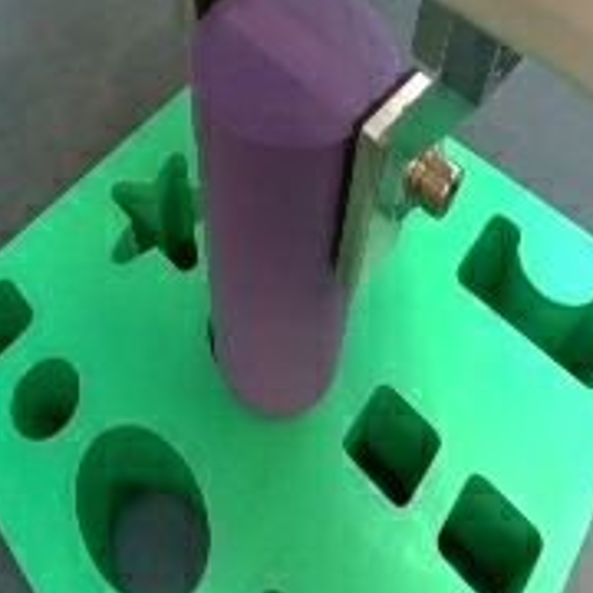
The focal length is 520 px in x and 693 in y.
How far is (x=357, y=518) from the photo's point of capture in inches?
6.96

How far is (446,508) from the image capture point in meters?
0.179

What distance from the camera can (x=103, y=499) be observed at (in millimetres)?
202

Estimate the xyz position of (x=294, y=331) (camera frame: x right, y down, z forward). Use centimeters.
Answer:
(-0.1, 0.7, 15.0)

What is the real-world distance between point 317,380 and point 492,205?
11.5 centimetres

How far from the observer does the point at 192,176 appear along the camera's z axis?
0.804 feet

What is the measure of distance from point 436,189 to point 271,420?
0.338 feet

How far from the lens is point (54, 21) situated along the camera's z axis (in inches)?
11.27

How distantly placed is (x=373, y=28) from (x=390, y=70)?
0.012 m

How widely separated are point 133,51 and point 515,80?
0.254 meters

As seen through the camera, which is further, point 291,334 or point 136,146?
point 136,146

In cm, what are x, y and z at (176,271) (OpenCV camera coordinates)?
(-5.2, -0.8, 21.9)

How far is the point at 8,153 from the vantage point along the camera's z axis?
0.901ft

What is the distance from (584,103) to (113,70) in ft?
0.996

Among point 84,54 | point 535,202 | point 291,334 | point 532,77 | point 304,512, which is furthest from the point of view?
point 532,77

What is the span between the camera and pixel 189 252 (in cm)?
28.6

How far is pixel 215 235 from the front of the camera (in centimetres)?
13.6

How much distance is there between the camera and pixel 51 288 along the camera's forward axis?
0.213m

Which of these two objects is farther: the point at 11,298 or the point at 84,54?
the point at 84,54

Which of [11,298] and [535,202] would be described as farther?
[535,202]

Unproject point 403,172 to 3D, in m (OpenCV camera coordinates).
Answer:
(0.023, -0.020, 0.111)

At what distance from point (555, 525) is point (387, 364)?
0.223 feet

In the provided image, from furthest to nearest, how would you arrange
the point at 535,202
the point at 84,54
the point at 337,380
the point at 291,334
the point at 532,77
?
the point at 532,77 > the point at 84,54 > the point at 535,202 > the point at 337,380 > the point at 291,334
